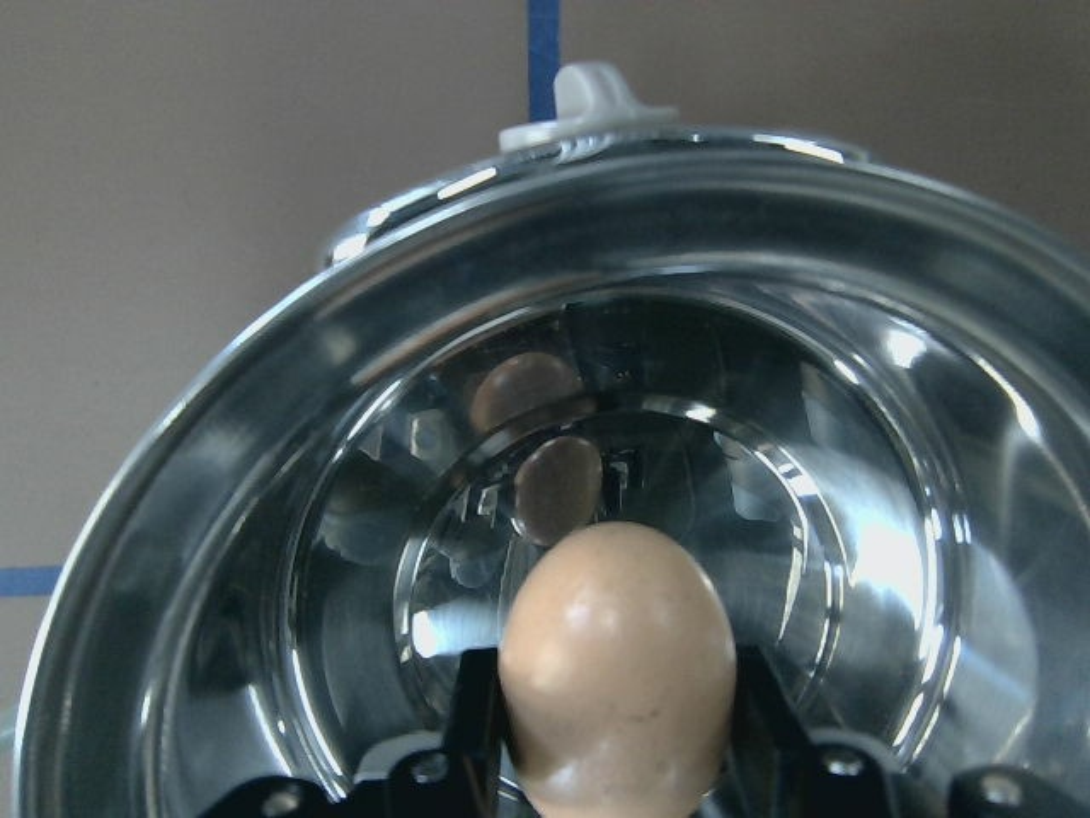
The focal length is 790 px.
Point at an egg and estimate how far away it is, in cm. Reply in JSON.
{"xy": [619, 665], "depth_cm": 13.2}
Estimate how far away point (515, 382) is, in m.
0.211
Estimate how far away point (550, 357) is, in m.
0.209
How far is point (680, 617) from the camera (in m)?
0.135
